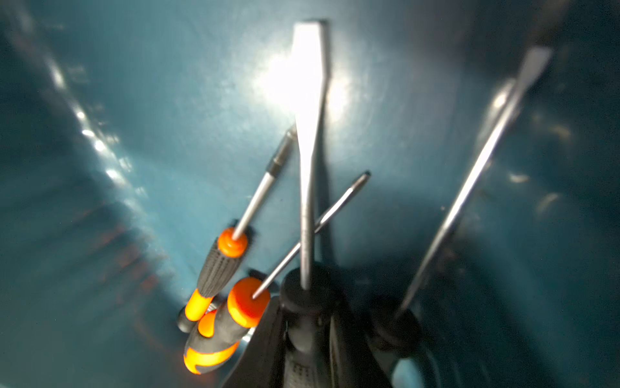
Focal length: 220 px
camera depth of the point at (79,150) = 0.084 m
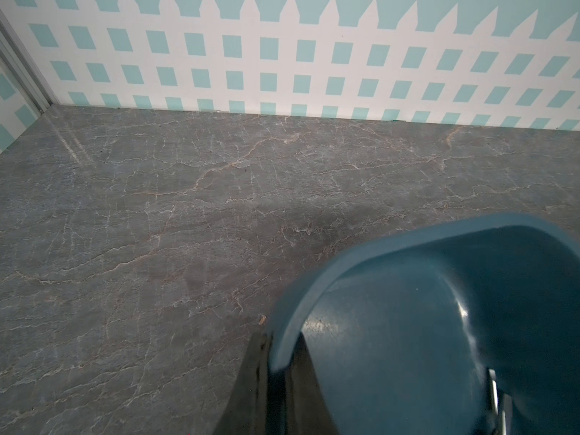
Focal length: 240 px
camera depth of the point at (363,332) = 0.144 m
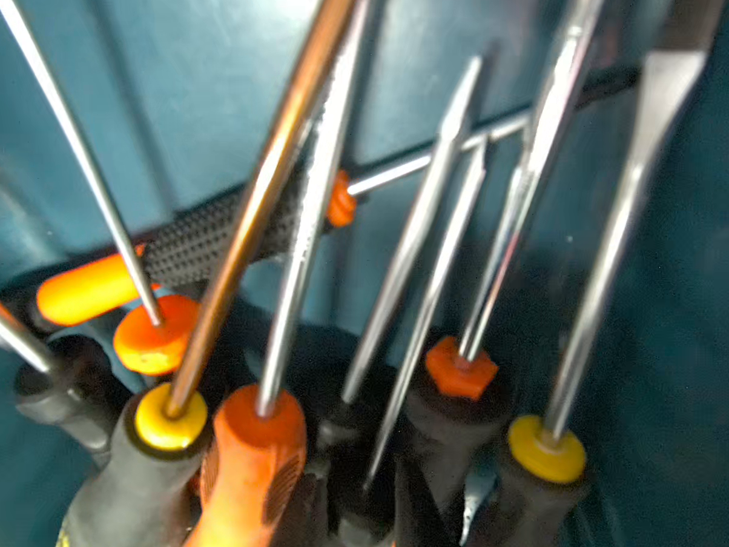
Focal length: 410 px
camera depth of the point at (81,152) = 0.072 m
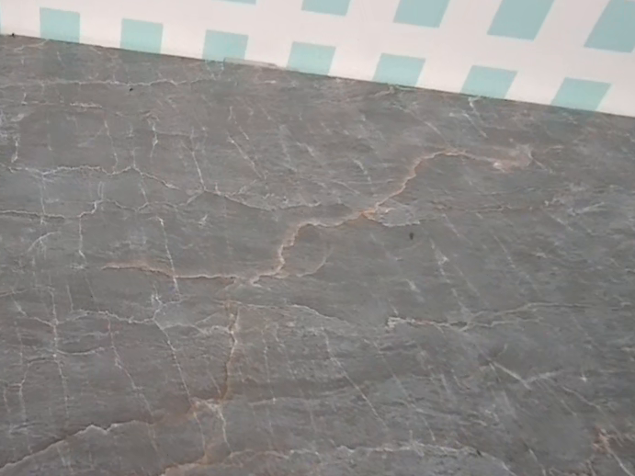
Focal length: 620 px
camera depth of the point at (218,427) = 0.217 m
